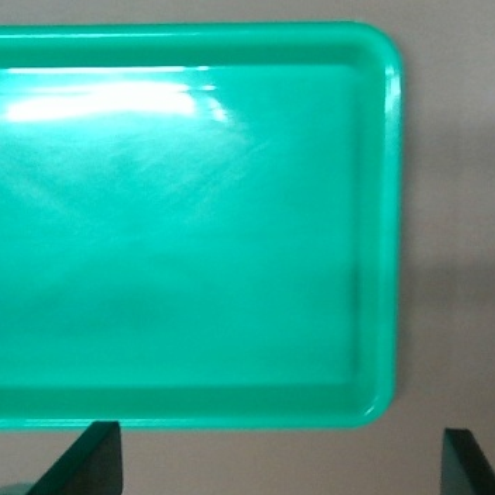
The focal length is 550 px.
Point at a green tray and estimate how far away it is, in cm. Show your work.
Position in the image: (132, 225)
Edges: (130, 28), (132, 426)
Size in pixels = √((132 − 130)² + (426 − 28)²) = 398 px
True size ≈ 24.8 cm
Depth = focal length × true size ÷ size in pixels = 550 × 24.8 ÷ 398 = 34.3 cm
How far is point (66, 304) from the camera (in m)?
0.363
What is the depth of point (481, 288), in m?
0.366
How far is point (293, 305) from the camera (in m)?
0.366
